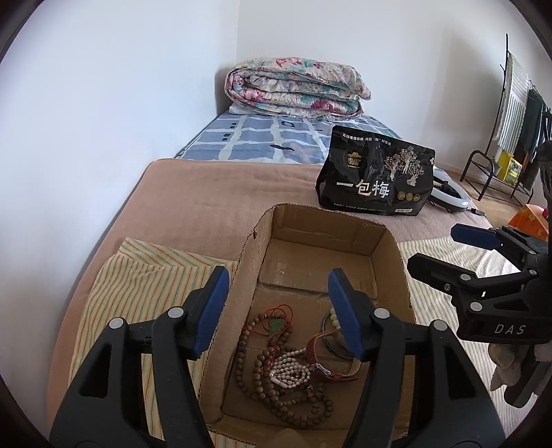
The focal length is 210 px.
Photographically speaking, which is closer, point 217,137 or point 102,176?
point 102,176

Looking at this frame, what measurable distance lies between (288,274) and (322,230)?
0.078 metres

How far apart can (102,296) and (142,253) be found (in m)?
0.090

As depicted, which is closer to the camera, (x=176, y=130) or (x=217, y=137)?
(x=176, y=130)

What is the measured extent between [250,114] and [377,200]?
82.8 centimetres

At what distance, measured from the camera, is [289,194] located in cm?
41.2

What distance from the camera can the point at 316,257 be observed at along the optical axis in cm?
28.4

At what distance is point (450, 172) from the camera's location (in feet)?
5.203

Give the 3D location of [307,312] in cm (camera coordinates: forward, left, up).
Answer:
(22.0, -3.4, -10.7)

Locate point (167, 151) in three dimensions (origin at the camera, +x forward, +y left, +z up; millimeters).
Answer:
(529, 311, 189)

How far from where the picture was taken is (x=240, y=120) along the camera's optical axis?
0.882m

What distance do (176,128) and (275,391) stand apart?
26.24 inches

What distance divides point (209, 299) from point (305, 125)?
0.902 metres

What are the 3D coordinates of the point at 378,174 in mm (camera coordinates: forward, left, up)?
(349, -183, 78)

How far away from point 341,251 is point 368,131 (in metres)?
0.209

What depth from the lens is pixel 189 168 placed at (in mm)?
446

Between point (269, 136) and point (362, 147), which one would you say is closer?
point (362, 147)

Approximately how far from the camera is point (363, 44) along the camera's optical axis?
104.0 centimetres

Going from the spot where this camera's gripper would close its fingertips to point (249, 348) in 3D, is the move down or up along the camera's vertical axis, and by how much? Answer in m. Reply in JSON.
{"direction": "down", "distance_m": 0.095}

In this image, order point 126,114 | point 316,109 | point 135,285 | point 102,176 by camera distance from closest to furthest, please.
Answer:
point 135,285
point 102,176
point 126,114
point 316,109

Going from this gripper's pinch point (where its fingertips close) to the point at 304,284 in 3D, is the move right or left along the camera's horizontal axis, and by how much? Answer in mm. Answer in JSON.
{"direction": "right", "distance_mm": 33}

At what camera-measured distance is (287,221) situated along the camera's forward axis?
0.289 metres

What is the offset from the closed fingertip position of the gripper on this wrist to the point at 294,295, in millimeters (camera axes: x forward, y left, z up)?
(105, -20, -56)

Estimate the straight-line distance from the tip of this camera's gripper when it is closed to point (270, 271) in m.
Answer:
0.131

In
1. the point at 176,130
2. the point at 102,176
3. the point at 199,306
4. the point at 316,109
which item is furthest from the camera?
the point at 316,109

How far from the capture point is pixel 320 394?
0.462 feet

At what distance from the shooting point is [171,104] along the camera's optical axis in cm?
49.2
